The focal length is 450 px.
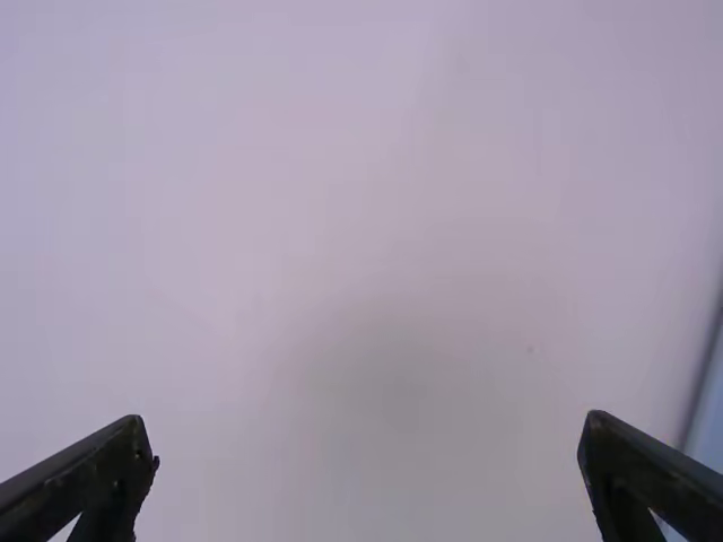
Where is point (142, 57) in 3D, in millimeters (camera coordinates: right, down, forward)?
(-124, -124, 248)

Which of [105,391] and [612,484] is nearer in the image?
[612,484]

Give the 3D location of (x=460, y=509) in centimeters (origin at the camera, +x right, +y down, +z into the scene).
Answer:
(5.2, 12.4, 23.4)

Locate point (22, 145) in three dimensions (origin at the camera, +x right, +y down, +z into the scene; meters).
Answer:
(-0.189, -0.073, 0.243)

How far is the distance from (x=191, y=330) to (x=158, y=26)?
173 mm

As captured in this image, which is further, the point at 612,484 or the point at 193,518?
the point at 193,518

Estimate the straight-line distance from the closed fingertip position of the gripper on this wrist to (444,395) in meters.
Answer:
0.152

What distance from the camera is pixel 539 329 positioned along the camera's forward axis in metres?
0.241

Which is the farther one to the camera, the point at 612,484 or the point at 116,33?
the point at 116,33

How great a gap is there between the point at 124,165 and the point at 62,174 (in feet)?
0.114

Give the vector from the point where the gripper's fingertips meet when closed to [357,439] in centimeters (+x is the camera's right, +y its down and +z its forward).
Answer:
(-0.4, 5.2, 14.1)

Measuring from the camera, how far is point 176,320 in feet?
0.782

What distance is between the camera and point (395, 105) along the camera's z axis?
0.248 metres

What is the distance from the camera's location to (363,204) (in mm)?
244

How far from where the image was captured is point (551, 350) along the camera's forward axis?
0.240m

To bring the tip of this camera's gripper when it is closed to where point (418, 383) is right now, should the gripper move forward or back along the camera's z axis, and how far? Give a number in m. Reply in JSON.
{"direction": "forward", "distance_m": 0.143}

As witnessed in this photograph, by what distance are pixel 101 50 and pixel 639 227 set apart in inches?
12.55

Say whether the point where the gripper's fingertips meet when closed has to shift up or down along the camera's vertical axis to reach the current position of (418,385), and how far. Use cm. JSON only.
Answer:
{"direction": "down", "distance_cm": 2.4}

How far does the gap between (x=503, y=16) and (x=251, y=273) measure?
205 mm

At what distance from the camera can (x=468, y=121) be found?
24.8 centimetres

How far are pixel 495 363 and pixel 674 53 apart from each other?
0.677 feet

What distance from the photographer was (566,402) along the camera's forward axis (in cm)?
23.9

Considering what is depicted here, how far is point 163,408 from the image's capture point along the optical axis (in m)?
0.235

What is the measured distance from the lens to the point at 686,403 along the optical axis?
24.0 centimetres
